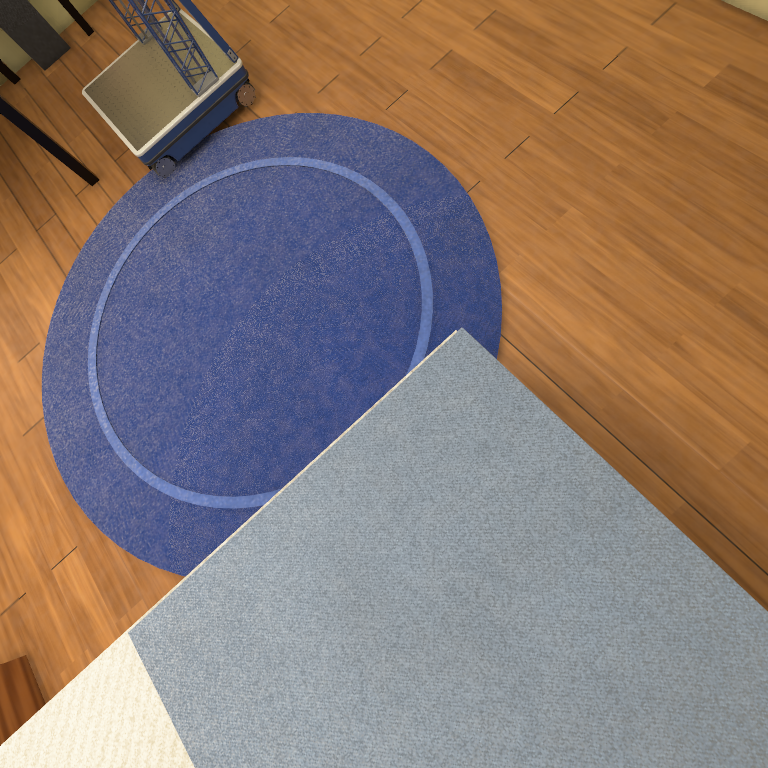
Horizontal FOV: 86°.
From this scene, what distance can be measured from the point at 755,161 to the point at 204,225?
2.084 meters

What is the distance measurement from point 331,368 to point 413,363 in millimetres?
304

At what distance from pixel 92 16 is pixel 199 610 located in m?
3.296

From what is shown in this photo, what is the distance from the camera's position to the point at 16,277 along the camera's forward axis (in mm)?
1967

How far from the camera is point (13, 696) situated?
136.5cm

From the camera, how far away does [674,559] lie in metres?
0.650

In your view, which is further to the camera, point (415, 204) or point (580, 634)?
point (415, 204)

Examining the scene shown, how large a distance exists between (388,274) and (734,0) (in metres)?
1.646

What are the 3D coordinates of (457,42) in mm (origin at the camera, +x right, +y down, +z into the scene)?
(318, -1479, 1763)

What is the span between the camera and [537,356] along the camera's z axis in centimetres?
136.6

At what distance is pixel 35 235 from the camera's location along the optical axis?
201.1 cm

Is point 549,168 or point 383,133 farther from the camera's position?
point 383,133

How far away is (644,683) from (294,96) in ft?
7.649

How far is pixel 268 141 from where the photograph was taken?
5.999 ft

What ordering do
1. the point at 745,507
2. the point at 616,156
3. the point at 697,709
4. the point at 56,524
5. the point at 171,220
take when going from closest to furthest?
1. the point at 697,709
2. the point at 745,507
3. the point at 616,156
4. the point at 56,524
5. the point at 171,220

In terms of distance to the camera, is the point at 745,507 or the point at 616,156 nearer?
the point at 745,507

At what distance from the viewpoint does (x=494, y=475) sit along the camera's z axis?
0.736 meters

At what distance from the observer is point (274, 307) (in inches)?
63.35

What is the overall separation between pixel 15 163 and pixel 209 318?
1641 millimetres

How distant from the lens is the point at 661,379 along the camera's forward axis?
1271 mm

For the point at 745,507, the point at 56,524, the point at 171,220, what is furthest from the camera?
the point at 171,220

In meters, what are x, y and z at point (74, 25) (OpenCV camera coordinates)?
(-1.806, -2.092, 2.376)

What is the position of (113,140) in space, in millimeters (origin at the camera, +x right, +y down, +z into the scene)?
(-1371, -1234, 2064)
